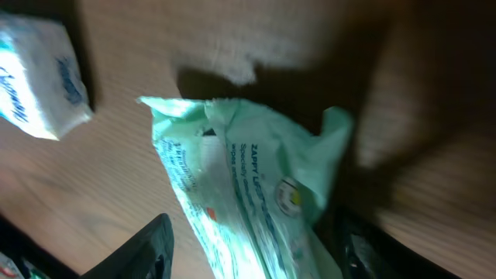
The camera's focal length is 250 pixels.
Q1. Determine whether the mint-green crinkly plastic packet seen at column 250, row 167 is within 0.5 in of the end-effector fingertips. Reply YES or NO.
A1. NO

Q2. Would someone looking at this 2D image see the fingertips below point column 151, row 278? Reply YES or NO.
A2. NO

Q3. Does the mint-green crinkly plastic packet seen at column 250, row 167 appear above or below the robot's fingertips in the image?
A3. above

